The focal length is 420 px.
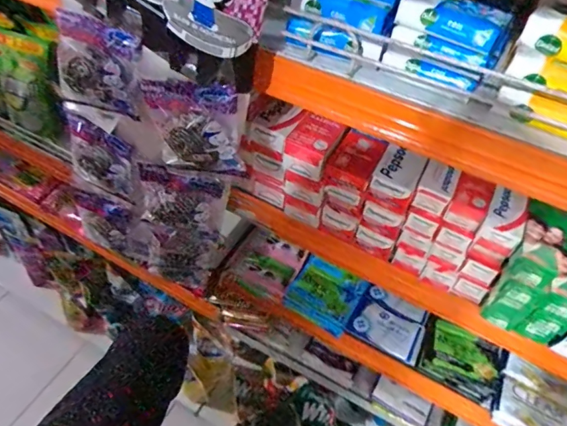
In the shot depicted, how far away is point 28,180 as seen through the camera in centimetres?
120.9

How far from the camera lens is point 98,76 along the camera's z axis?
1.285 feet

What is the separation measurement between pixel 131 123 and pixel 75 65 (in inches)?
2.95

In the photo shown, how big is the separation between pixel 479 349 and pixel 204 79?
0.513m

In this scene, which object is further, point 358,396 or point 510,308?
point 358,396

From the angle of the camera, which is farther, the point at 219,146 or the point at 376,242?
the point at 376,242

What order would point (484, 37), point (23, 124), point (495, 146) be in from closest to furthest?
1. point (484, 37)
2. point (495, 146)
3. point (23, 124)

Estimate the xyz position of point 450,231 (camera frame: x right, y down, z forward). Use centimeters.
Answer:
(16.2, 1.7, 41.4)

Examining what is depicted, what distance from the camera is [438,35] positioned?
0.324 metres

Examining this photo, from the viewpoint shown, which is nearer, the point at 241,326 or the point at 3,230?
the point at 241,326

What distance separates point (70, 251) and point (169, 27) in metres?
0.967

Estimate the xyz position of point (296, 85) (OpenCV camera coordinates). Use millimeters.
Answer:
(12, -119, 388)

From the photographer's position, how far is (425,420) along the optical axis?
2.287ft

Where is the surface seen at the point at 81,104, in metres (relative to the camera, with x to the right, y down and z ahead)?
(-0.216, -0.117, 0.445)

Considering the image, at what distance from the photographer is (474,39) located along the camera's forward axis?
12.14 inches

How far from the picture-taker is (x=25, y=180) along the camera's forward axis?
1.201 metres

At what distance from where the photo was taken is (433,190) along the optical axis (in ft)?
1.350

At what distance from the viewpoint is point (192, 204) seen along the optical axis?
18.56 inches

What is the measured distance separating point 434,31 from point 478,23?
0.031 m

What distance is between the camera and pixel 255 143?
47.8 centimetres

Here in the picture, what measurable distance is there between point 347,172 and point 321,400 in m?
0.596

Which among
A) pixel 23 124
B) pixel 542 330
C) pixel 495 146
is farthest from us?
pixel 23 124

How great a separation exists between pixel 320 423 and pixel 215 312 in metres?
0.298
